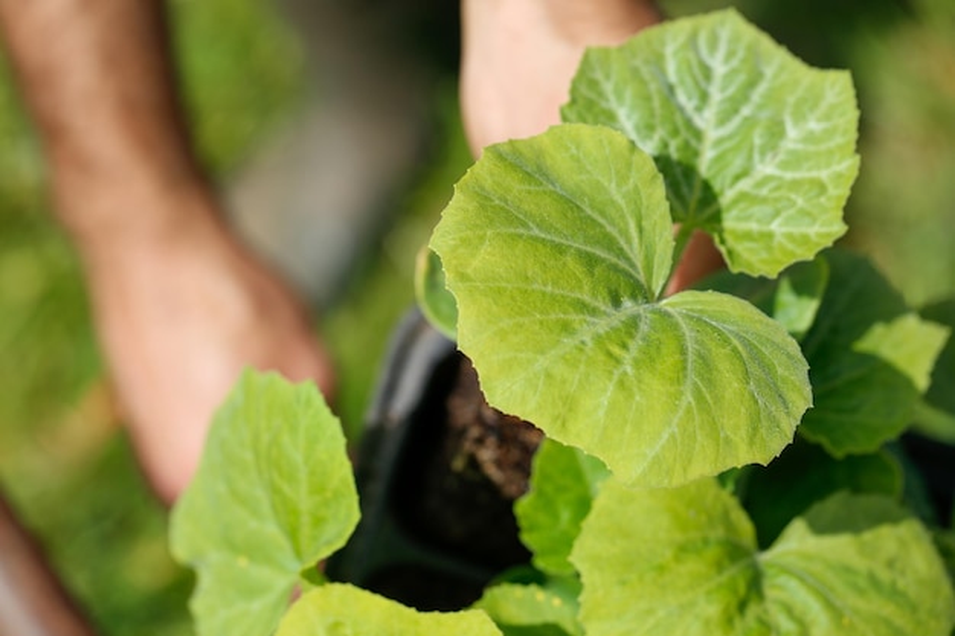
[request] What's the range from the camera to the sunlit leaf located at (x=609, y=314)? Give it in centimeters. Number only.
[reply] 41.0
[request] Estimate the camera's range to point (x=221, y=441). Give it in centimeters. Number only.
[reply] 48.3
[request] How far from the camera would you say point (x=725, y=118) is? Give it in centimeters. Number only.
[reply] 46.4
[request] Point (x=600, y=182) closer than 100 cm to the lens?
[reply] yes
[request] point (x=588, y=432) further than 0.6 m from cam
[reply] no
